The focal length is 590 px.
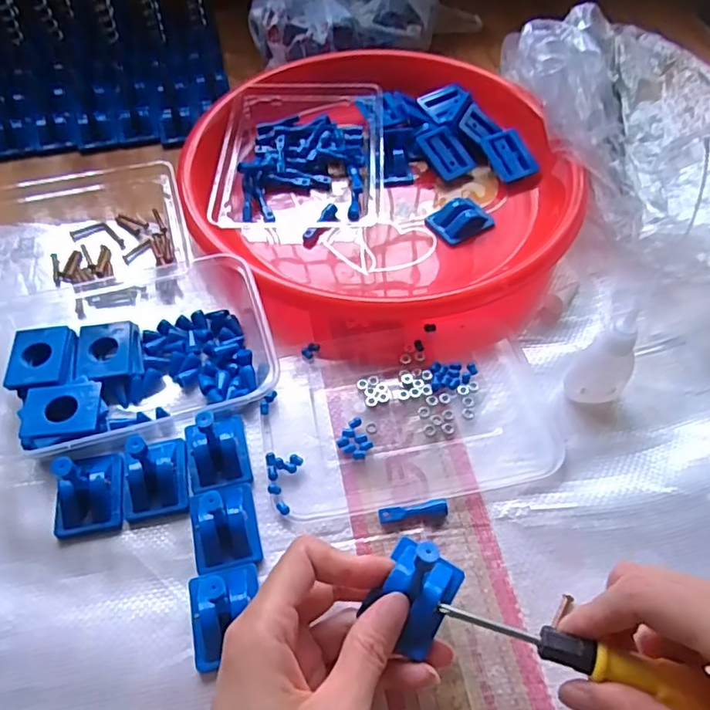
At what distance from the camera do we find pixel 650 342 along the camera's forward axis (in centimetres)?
39.7

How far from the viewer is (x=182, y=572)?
0.31 meters

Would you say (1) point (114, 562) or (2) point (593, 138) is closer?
(1) point (114, 562)

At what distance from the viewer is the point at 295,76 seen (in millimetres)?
540

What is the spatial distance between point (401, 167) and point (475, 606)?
33.4 cm

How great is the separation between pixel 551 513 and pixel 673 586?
0.09 meters

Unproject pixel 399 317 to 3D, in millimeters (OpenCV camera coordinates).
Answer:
(30, -25, 403)

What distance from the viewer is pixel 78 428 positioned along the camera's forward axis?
32.9 cm

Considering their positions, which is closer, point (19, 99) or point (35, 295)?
point (35, 295)

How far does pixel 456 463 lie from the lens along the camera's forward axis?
0.34 m

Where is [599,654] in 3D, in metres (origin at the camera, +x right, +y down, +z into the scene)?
(0.101, 0.124, 0.244)

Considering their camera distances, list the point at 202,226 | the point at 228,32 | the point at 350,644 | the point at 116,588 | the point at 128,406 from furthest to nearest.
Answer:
the point at 228,32
the point at 202,226
the point at 128,406
the point at 116,588
the point at 350,644

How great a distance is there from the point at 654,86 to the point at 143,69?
0.45 metres

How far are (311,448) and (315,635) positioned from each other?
10.6cm

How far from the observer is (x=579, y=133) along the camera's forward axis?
17.06 inches

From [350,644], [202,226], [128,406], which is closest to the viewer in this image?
[350,644]

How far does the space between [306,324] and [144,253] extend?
0.14m

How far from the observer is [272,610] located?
235 mm

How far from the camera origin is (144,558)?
31.1 cm

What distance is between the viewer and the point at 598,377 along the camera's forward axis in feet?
1.13

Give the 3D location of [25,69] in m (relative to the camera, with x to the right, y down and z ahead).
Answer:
(-0.297, -0.257, 0.532)

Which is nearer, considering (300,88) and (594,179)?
(594,179)

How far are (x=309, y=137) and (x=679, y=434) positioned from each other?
357 millimetres
